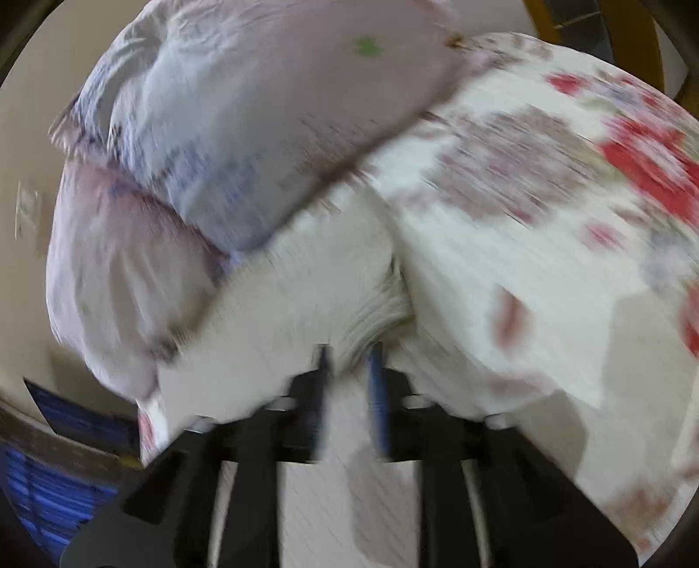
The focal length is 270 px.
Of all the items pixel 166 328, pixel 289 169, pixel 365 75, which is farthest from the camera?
pixel 166 328

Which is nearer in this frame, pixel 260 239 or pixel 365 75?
pixel 365 75

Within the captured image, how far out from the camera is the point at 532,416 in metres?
0.096

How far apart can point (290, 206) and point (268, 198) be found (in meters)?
0.028

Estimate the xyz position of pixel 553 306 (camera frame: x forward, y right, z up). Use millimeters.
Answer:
(109, 105, -11)

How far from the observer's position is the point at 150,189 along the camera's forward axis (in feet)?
0.840

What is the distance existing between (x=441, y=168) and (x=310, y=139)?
0.453 ft

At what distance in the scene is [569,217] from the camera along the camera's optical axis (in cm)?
11.6

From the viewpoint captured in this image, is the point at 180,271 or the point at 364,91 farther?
the point at 180,271

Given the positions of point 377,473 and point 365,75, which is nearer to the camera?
point 377,473

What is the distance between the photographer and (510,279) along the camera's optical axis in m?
0.131

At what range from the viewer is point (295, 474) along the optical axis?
0.159 m

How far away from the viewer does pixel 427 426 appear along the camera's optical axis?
6.8 centimetres

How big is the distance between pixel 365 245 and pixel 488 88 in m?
0.216

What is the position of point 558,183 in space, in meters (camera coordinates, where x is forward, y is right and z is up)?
(0.126, 0.135, 0.066)

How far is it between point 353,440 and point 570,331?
0.454 ft

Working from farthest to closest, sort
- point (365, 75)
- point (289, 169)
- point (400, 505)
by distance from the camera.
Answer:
point (289, 169) > point (365, 75) > point (400, 505)

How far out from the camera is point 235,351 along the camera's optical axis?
256 mm

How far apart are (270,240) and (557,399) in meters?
0.322

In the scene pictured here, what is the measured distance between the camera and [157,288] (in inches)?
12.28

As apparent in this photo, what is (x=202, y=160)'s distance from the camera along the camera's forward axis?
234mm

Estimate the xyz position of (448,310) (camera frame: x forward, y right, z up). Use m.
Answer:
(0.148, 0.057, -0.014)

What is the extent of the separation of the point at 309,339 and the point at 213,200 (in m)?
0.210
